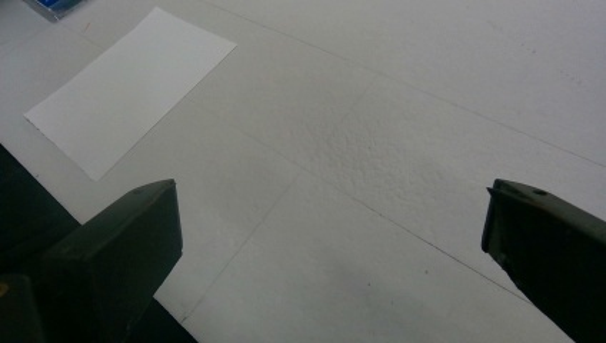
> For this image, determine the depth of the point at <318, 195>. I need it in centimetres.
Approx. 18.4 cm
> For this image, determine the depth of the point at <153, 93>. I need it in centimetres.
Approx. 23.8 cm
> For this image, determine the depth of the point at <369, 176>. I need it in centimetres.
Approx. 18.6 cm
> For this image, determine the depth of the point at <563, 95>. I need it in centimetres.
Approx. 19.7 cm
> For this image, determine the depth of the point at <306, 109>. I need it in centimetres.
Approx. 21.4 cm
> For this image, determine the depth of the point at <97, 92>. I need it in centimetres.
Approx. 24.7 cm
